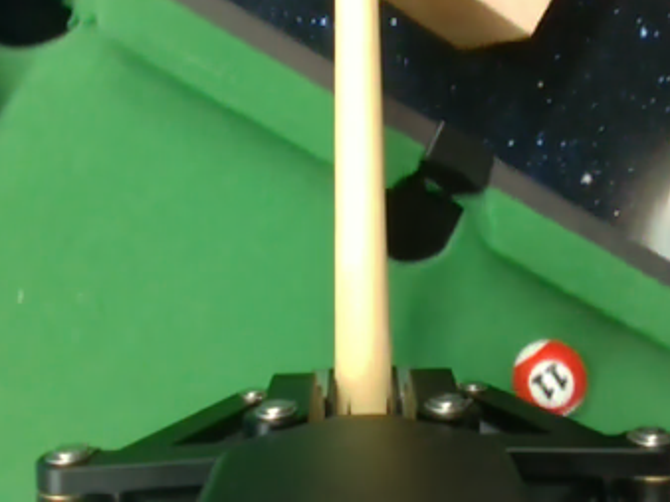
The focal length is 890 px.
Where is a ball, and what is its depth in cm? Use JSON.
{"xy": [552, 374], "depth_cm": 29.8}
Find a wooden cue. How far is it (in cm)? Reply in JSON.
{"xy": [361, 296], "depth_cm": 17.0}
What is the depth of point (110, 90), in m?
0.271
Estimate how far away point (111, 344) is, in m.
0.272
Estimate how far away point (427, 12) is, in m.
0.347
